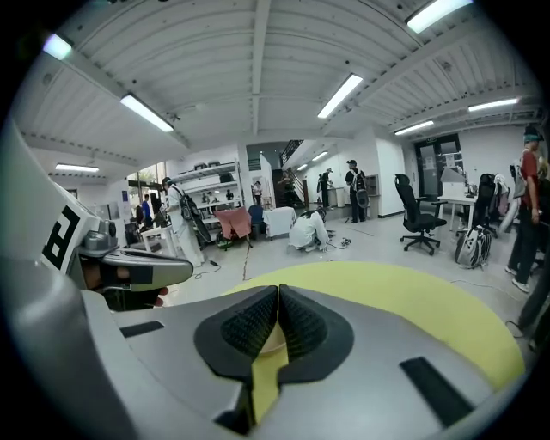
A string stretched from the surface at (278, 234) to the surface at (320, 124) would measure 347 cm.
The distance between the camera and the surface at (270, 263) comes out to 199 cm.
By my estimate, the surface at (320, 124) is 326 cm from the camera.
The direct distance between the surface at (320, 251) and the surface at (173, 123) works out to 406 cm.
